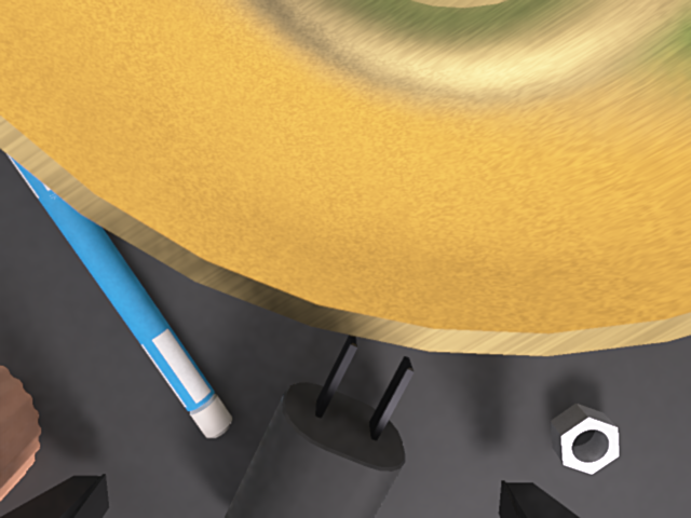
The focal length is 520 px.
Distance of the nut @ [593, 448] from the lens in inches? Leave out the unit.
4.9
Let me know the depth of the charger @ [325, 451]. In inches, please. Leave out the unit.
3.9
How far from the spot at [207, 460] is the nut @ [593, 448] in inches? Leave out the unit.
3.7
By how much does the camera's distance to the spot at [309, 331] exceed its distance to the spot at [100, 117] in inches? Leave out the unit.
2.0
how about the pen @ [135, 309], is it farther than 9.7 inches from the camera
nope
